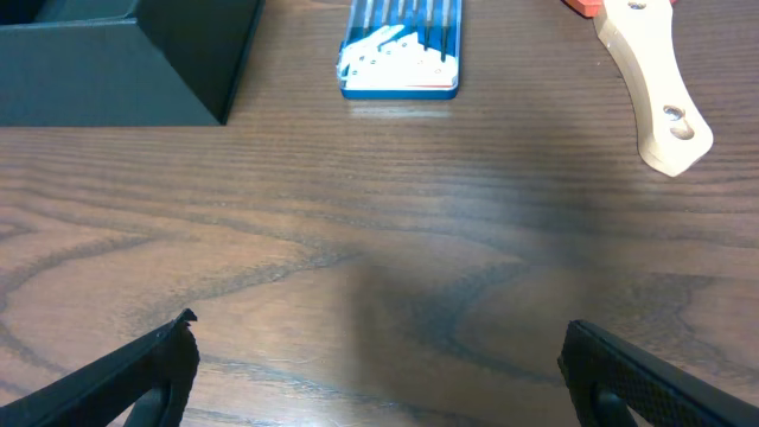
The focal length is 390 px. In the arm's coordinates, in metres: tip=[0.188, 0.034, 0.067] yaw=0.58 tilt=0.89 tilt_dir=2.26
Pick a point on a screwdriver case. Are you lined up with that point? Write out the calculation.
Screwdriver case: at (399, 58)
Going straight down, the gripper lands at: (400, 373)
Error right in the picture ~ 0.004 m
Error up in the picture ~ 0.177 m
Picture right, in the arm's axes = (cos(yaw), sin(yaw)) = (cos(0.58), sin(0.58)) = (0.836, 0.548)
Picture up, in the arm's axes = (-sin(yaw), cos(yaw)) = (-0.548, 0.836)
Move = error right * picture right + error up * picture up = 0.004 * (0.836, 0.548) + 0.177 * (-0.548, 0.836) = (-0.094, 0.150) m
Target = tip + move = (0.188, 0.034) + (-0.094, 0.150) = (0.094, 0.184) m
Length of the move = sqrt((-0.094)**2 + 0.150**2) = 0.177 m
Lined up (within 0.02 m)? 0.177 >= 0.02, so no
